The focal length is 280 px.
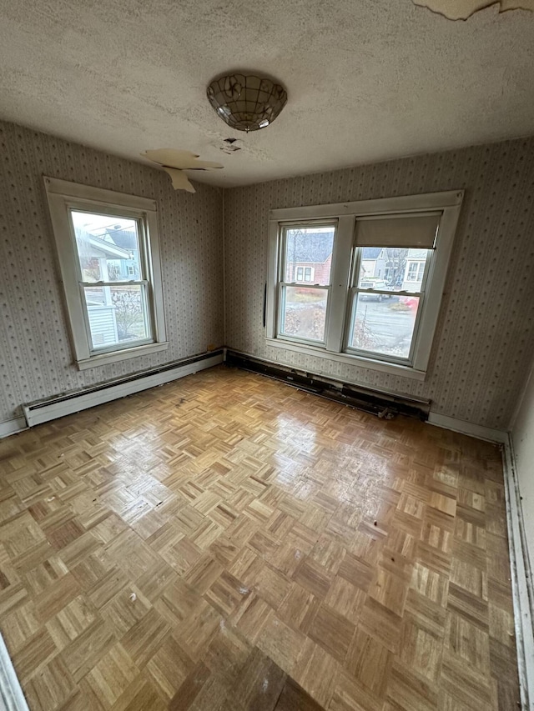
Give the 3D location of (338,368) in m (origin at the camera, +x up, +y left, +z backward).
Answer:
(-0.15, -0.80, -3.16)

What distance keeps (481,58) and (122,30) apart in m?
1.50

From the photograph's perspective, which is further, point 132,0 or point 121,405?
point 121,405

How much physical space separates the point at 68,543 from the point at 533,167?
369cm

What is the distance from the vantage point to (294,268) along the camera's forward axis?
3311mm

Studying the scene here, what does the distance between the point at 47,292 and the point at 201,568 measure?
7.87 feet

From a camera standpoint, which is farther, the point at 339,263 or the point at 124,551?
the point at 339,263

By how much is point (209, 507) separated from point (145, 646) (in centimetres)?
66

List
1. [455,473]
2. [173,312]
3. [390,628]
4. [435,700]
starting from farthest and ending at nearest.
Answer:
[173,312]
[455,473]
[390,628]
[435,700]

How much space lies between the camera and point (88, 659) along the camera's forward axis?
3.39ft

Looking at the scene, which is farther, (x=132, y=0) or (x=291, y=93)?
(x=291, y=93)

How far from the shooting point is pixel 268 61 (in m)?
1.27

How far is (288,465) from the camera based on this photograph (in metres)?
2.08

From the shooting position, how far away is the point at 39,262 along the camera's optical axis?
2.28 m

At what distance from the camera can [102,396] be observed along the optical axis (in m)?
2.88

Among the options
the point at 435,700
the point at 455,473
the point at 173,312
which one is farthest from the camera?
the point at 173,312

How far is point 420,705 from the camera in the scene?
3.10 ft

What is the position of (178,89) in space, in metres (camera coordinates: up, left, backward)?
(1.43, 0.47, -1.51)

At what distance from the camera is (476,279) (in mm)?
2260

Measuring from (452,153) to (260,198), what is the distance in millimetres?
1899

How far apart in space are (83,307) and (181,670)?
103 inches

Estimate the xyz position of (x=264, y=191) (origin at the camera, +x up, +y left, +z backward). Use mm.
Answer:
(1899, 34, -3264)

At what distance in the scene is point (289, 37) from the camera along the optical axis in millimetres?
1132
